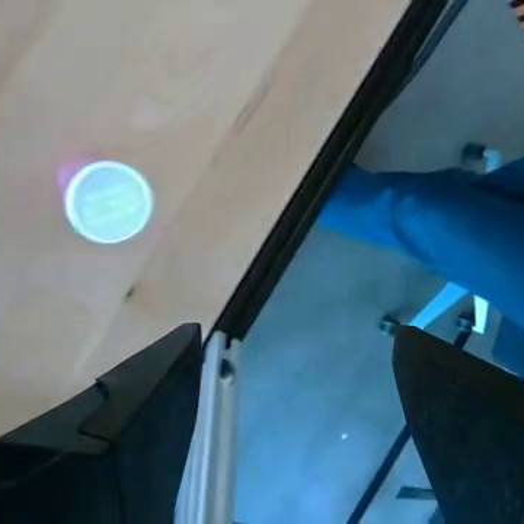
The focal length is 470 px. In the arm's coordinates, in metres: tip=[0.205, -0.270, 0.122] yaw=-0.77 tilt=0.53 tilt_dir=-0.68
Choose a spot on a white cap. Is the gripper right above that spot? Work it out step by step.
White cap: pixel (106, 195)
Where the gripper would land: (134, 228)
Error right in the image ≈ -0.020 m
Error up in the image ≈ 0.024 m
Image right, in the arm's axes = (cos(yaw), sin(yaw)) = (cos(-0.77), sin(-0.77)) = (0.718, -0.696)
Image up, in the arm's axes = (-sin(yaw), cos(yaw)) = (0.696, 0.718)
Move = error right · image right + error up · image up = -0.020 · (0.718, -0.696) + 0.024 · (0.696, 0.718) = (0.002, 0.031) m
Target = tip + move = (0.205, -0.270) + (0.002, 0.031) = (0.207, -0.239) m
Length of the move = √(0.002² + 0.031²) = 0.031 m
Lined up (within 0.02 m)? 0.031 ≥ 0.02, so no
